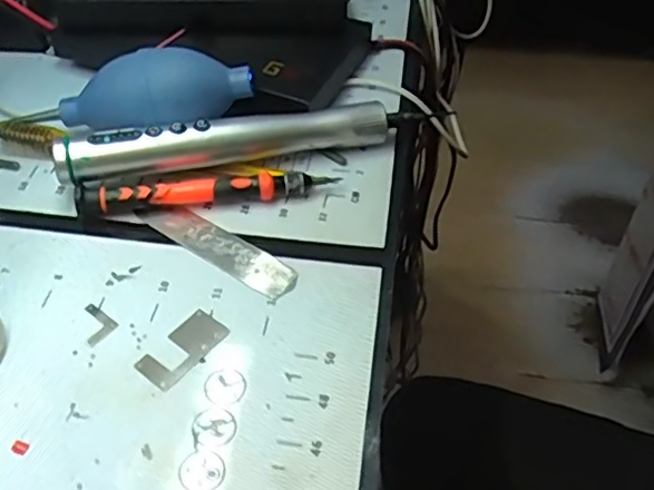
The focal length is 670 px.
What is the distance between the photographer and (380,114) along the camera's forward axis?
1.172 feet

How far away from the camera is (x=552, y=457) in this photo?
1.677ft

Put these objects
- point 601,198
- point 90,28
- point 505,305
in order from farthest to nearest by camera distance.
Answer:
1. point 601,198
2. point 505,305
3. point 90,28

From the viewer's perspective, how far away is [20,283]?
307 millimetres

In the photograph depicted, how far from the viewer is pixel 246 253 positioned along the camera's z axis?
31.9cm

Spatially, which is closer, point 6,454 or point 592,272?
point 6,454

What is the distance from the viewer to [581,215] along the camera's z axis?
1.39 m

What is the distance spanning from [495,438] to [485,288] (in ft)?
2.39

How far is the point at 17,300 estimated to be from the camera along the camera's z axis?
300mm

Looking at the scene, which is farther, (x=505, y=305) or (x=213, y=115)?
(x=505, y=305)

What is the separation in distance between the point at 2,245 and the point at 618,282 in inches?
38.96

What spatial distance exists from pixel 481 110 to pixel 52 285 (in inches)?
54.57

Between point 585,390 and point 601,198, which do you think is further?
point 601,198

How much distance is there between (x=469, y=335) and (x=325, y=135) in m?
0.87

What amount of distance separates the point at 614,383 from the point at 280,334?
3.230ft

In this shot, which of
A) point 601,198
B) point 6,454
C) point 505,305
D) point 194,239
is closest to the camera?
point 6,454

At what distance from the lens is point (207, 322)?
0.29 meters

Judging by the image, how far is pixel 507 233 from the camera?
1.34 meters

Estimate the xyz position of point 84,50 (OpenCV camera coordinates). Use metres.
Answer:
(-0.149, -0.119, 0.408)

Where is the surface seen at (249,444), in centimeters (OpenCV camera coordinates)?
(-3.0, 7.6, 25.5)

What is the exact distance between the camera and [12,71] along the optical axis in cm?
42.7

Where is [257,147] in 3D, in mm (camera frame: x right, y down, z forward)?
(-36, -51, 351)

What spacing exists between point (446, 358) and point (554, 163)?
0.60 m
